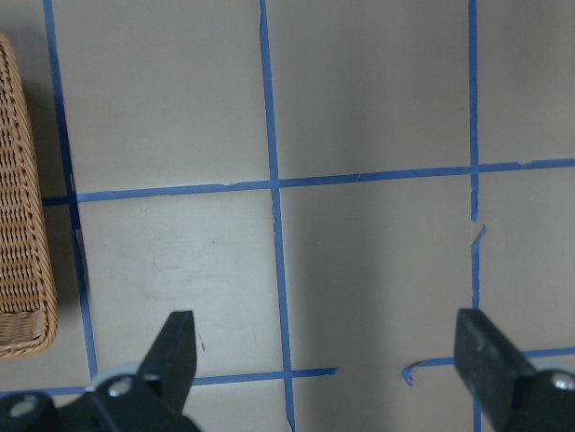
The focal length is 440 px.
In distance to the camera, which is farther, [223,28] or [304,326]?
[304,326]

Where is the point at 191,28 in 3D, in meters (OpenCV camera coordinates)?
(-0.108, -0.211, 0.489)

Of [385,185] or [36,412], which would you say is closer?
[36,412]

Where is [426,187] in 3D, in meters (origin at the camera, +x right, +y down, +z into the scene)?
(0.166, -0.034, 0.517)

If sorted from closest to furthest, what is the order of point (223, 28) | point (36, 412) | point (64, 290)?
point (36, 412), point (223, 28), point (64, 290)

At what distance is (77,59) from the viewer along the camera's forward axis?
0.492m

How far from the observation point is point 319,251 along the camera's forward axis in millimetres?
527

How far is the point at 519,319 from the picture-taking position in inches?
21.36

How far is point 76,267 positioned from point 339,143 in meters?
0.346

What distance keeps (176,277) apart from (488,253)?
0.381 m

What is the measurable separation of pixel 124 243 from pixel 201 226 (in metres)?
0.094

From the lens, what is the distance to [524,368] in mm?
107

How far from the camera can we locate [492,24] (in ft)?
1.612

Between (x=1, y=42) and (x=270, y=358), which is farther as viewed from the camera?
(x=270, y=358)

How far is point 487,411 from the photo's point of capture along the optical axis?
4.74 inches

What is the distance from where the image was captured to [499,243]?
0.528 m

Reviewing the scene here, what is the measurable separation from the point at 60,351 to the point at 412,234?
0.455 meters

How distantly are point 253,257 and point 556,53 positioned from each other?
427 millimetres

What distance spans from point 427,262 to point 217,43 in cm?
35.7

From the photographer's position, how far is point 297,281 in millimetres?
531

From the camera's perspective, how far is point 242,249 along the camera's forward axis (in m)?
0.525

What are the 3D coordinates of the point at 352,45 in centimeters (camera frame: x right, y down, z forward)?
(7.3, -19.4, 49.3)

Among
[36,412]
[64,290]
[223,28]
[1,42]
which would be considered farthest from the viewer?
[64,290]
